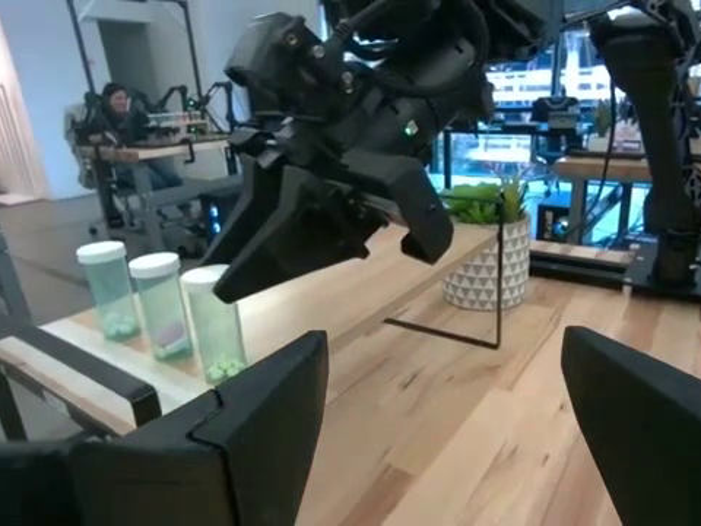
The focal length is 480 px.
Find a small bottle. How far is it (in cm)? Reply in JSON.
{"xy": [154, 269], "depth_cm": 26.9}
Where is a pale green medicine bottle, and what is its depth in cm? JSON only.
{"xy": [215, 316], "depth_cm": 25.1}
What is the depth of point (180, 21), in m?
4.136
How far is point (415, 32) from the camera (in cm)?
25.7
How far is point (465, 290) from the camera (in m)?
0.670
